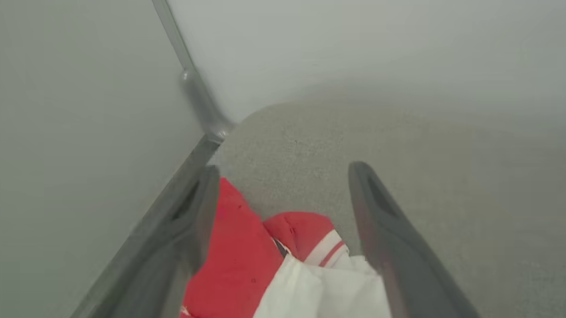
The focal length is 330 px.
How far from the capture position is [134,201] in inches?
25.04

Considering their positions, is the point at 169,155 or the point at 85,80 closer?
the point at 85,80

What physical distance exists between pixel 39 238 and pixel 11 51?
0.266m

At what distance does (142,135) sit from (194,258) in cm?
58.0

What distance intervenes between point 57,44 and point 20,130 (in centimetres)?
12.3

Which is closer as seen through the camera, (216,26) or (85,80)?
(85,80)

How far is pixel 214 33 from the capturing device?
0.627 m

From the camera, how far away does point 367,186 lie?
0.091m

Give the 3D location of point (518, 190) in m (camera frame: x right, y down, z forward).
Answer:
(0.209, 0.028, 0.277)

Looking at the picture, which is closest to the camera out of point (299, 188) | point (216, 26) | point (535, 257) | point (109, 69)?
point (535, 257)

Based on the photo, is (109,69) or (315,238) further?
(109,69)

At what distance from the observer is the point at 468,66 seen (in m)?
0.449

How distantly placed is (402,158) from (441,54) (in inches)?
9.00

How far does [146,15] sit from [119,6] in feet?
0.175

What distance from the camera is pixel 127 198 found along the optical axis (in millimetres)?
619

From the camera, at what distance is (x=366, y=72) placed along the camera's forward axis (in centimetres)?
53.5

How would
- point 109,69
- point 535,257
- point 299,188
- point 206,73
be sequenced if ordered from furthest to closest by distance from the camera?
1. point 206,73
2. point 109,69
3. point 299,188
4. point 535,257

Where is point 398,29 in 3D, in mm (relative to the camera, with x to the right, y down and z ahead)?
(165, -186, 454)

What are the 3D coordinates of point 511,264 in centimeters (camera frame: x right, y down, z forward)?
(17.3, 8.1, 23.8)

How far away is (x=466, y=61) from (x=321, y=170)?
293mm

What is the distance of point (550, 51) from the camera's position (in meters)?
0.383

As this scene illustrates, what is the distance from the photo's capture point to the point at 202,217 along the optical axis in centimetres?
8.6

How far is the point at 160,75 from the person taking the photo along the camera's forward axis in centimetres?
61.1
